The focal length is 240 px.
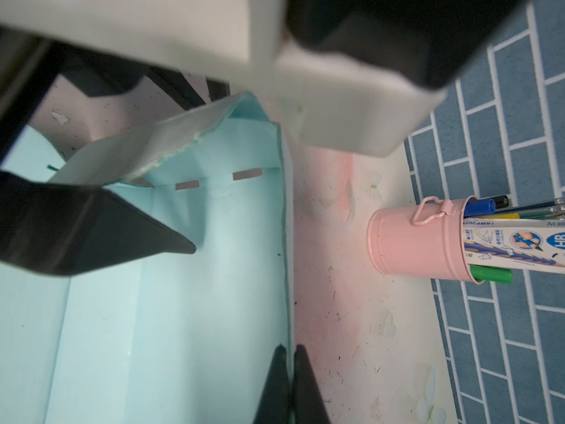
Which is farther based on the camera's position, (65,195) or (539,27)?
(539,27)

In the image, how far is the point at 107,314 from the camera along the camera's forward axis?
0.501 ft

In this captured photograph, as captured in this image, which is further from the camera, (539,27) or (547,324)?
(547,324)

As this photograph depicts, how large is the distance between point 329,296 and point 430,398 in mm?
314

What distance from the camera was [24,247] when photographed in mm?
57

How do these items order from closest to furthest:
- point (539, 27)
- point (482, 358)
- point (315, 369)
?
1. point (315, 369)
2. point (539, 27)
3. point (482, 358)

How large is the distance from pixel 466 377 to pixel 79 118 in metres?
0.660

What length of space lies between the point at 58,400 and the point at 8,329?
4.7 cm

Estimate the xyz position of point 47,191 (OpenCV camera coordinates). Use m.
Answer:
(-0.059, -0.005, 0.061)

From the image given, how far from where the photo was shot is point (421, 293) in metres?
0.420

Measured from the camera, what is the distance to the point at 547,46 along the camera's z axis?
0.981 feet

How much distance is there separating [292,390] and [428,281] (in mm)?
464

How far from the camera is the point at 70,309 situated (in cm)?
14.4

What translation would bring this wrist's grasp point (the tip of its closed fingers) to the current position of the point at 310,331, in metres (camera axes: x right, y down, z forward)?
(0.031, 0.073, 0.173)

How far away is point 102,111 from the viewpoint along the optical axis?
17.8cm

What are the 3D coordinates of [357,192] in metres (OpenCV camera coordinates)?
(0.110, -0.026, 0.346)

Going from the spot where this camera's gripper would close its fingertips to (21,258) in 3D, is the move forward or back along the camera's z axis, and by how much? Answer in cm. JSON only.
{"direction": "back", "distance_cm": 3.6}

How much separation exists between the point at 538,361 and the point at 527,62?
40.7 centimetres

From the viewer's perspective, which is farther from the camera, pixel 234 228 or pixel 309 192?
pixel 309 192

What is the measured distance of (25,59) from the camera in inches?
2.03

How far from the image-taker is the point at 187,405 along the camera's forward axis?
13.6 cm

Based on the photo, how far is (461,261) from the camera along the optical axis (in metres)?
0.254

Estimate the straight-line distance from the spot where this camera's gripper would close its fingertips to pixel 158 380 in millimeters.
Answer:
105

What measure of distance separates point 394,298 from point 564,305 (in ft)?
0.730

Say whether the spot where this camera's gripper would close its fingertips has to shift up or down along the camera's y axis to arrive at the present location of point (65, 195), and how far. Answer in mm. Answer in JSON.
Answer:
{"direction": "up", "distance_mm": 58}

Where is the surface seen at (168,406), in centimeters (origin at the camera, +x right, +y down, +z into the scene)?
(-6.8, 10.9, 14.1)

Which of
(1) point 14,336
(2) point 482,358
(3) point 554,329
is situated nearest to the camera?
(1) point 14,336
